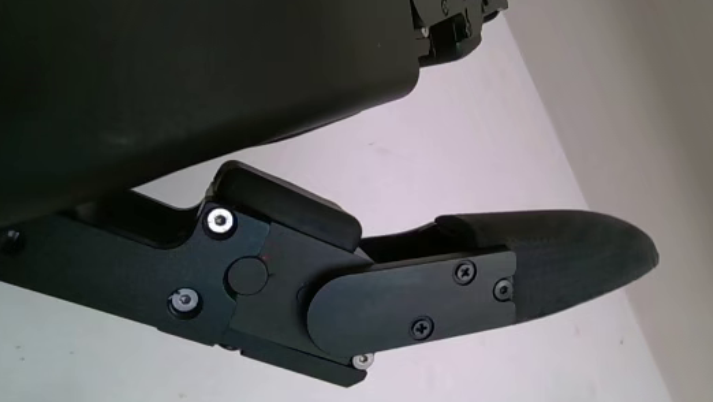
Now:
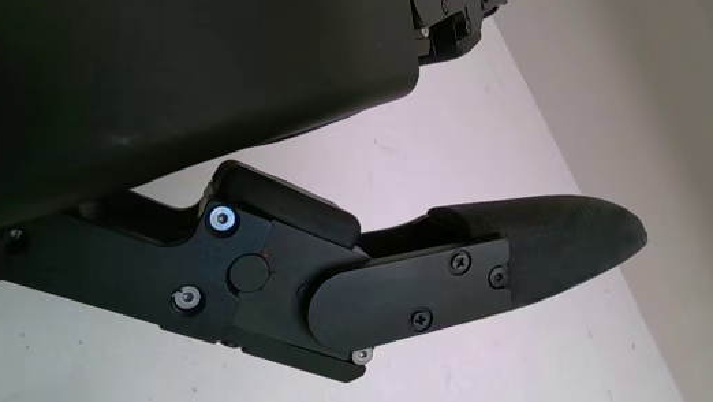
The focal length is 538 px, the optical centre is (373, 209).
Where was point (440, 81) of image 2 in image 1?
[442, 79]
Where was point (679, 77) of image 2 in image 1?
[686, 81]
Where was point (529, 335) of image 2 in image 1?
[515, 335]
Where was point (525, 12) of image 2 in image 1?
[534, 7]
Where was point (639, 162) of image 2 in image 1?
[641, 163]
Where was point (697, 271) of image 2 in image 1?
[690, 273]
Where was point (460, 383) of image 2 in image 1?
[443, 383]
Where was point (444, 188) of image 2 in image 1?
[439, 189]
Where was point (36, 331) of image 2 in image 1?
[30, 341]
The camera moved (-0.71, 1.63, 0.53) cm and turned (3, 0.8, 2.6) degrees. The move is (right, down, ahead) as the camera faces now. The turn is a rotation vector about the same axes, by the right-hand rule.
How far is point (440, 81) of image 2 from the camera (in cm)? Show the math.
Match in image 1: (442, 79)
Lens distortion: small
Corrected for the turn = (442, 79) rotated by (-3, -0.8, -2.6) degrees = (428, 106)
Parallax in y = 106 - 81 = 25 px
Pixels from centre = 106 - 209 = -103 px
Depth = (focal length * move down - pixels from centre * move ahead) / parallax = (538 * 1.63 - (-103) * 0.53) / 25 = (876.94 - (-54.59)) / 25 = 931.53 / 25 = 37.3 cm
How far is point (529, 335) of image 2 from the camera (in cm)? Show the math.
Match in image 1: (515, 335)
Lens distortion: small
Corrected for the turn = (515, 335) rotated by (-3, -0.8, -2.6) degrees = (515, 358)
Parallax in y = 358 - 335 = 23 px
Pixels from centre = 358 - 209 = 149 px
Depth = (focal length * move down - pixels from centre * move ahead) / parallax = (538 * 1.63 - 149 * 0.53) / 23 = (876.94 - 78.97) / 23 = 797.97 / 23 = 34.7 cm
